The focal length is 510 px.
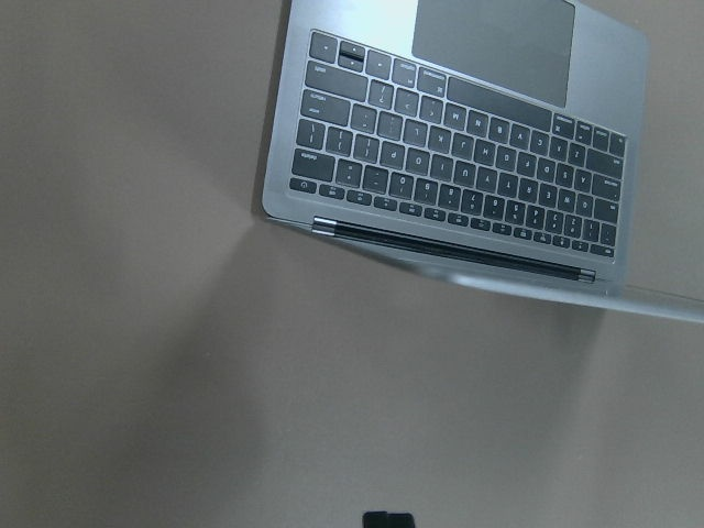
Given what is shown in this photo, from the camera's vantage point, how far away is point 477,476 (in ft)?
1.236

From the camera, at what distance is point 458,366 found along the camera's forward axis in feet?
1.215

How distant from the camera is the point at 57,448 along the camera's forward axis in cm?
27.6

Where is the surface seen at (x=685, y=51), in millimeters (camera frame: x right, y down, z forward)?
(300, -193, 456)

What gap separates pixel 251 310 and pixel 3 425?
14.2 cm

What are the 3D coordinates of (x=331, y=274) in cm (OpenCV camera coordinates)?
(-1.3, 0.5, 33.3)

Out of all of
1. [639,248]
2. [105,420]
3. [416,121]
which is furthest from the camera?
[639,248]

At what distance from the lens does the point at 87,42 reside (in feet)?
0.917

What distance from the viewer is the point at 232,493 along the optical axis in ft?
1.020

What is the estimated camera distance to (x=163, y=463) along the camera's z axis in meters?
0.296

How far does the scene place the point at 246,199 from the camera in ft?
1.026

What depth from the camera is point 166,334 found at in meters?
0.296

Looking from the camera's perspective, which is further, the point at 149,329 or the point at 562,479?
the point at 562,479

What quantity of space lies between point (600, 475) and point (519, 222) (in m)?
0.225

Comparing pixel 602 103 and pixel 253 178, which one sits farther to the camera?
pixel 602 103

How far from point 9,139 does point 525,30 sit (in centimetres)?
34.9

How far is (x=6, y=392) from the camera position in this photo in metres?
0.267

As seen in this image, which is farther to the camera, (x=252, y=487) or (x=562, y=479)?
(x=562, y=479)

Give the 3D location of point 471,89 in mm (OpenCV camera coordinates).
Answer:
(85, -126, 364)

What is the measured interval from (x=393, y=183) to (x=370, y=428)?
0.166 m

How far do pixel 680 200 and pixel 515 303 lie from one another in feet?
0.658

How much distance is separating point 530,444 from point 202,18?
1.234 feet

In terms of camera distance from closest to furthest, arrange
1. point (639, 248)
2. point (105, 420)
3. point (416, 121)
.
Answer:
point (105, 420) → point (416, 121) → point (639, 248)
